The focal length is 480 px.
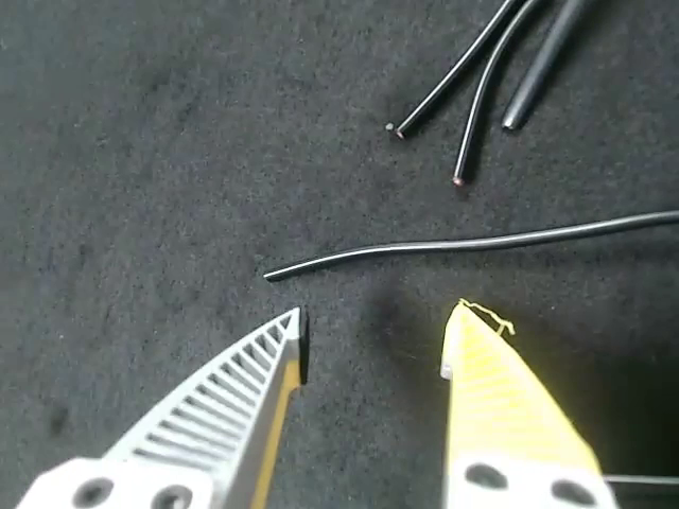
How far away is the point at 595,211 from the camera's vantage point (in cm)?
12.0

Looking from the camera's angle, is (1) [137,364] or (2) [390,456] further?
(1) [137,364]

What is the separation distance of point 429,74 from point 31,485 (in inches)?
7.68

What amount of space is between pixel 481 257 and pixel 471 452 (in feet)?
0.20

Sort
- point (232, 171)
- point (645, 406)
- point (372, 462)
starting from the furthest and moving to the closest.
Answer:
1. point (232, 171)
2. point (372, 462)
3. point (645, 406)

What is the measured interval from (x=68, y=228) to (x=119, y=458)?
0.12 m

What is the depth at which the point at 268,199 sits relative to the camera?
151 mm

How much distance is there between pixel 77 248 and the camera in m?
0.17

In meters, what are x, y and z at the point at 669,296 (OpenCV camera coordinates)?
(0.081, 0.011, 0.114)

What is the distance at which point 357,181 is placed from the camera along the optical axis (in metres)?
0.14

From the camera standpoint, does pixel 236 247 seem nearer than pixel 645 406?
No

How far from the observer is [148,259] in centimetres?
16.5

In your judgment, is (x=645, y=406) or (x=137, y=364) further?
(x=137, y=364)

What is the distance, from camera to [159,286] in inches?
6.39

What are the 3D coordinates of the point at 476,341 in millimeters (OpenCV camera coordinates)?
(34, 21, 109)

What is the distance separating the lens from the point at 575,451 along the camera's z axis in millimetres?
79

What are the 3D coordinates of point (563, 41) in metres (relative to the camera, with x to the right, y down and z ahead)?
(0.061, -0.054, 0.125)

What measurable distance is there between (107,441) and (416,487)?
0.10 metres

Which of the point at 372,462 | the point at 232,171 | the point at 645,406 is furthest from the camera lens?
the point at 232,171

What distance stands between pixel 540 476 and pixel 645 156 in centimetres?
8.5

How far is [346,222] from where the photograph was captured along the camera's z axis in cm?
14.2

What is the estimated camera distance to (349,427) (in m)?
0.14

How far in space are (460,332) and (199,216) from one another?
91mm
